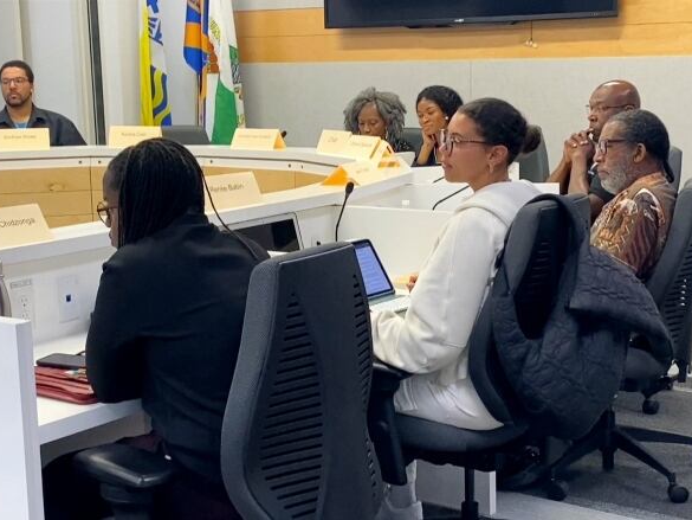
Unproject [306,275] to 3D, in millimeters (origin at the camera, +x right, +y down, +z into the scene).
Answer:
(-64, 25, 1961)

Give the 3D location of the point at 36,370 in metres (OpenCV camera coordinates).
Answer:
(-0.61, 0.22, 2.34)

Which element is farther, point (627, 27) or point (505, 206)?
point (627, 27)

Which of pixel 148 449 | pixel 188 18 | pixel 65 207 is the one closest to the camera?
pixel 148 449

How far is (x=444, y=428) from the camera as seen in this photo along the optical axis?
2.57 m

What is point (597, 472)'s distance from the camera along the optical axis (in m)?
3.60

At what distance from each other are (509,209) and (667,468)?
4.43 feet

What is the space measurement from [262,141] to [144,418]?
103 inches

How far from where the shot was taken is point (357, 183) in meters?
3.85

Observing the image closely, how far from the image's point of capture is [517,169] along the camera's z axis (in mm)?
4375

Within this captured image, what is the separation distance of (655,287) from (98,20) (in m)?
4.88

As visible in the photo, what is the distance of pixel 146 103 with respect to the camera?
23.2 feet

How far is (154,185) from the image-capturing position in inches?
83.8

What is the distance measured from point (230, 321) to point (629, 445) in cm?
184

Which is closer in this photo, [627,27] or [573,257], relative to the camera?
[573,257]

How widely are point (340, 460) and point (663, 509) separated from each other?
1546 millimetres

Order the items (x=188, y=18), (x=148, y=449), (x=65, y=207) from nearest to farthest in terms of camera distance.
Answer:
(x=148, y=449), (x=65, y=207), (x=188, y=18)

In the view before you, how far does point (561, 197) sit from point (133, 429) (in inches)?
42.4

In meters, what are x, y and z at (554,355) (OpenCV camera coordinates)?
(0.44, 0.20, 2.48)

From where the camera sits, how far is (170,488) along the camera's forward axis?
7.03 feet

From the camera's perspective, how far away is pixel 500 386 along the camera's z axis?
2521 mm

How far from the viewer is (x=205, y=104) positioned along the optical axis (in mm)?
6837
